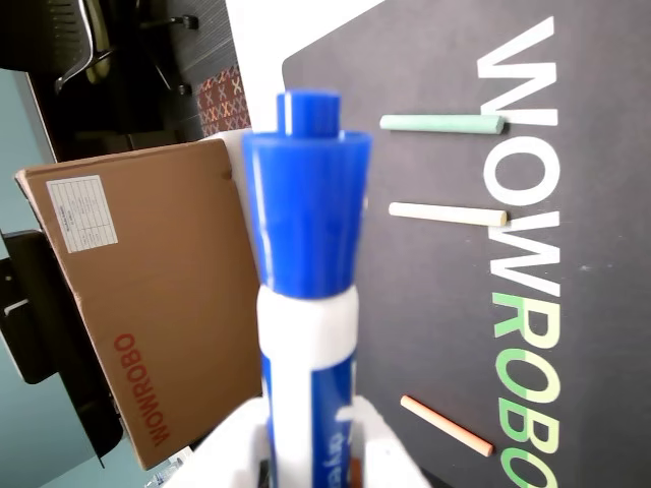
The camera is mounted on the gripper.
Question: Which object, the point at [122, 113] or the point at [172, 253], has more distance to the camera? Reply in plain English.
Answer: Seen from the camera, of the point at [122, 113] and the point at [172, 253] the further one is the point at [122, 113].

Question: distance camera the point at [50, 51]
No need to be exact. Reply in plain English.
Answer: The range from the camera to the point at [50, 51] is 1554 mm.

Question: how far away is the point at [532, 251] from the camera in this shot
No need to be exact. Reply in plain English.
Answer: The point at [532, 251] is at a depth of 209 mm.

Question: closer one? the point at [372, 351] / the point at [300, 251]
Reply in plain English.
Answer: Of the point at [300, 251] and the point at [372, 351], the one nearer the lens is the point at [300, 251].

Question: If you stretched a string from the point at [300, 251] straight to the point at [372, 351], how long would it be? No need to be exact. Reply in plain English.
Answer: The 3D distance between the point at [300, 251] and the point at [372, 351] comes to 309 mm.

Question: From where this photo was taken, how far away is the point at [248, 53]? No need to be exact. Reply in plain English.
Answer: Relative to the camera, the point at [248, 53] sits at a depth of 355 mm.

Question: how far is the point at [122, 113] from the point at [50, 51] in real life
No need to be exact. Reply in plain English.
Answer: Measured in 3D, the distance from the point at [50, 51] to the point at [122, 113] is 522 mm.

